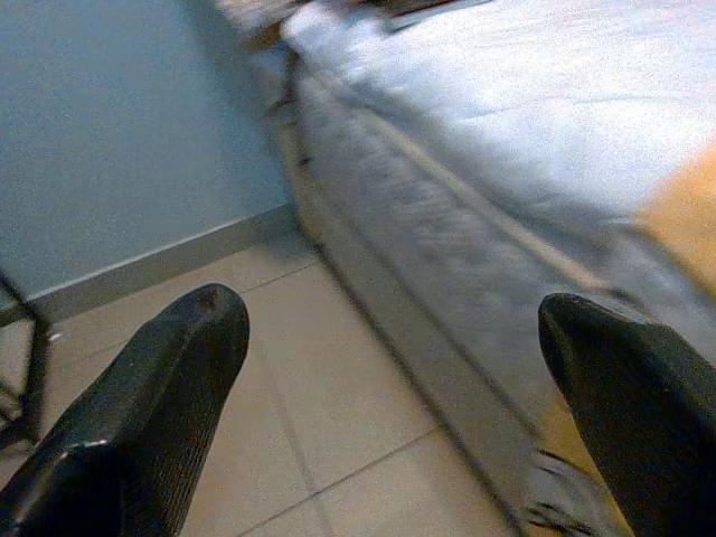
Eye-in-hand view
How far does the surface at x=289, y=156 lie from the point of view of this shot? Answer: ~102.0 cm
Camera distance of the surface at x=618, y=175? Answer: ~30.3 cm
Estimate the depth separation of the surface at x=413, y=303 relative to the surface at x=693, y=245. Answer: ~41.9 cm
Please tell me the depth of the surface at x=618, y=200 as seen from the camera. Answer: ~29.7 cm
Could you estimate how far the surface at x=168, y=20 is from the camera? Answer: ~91.2 cm
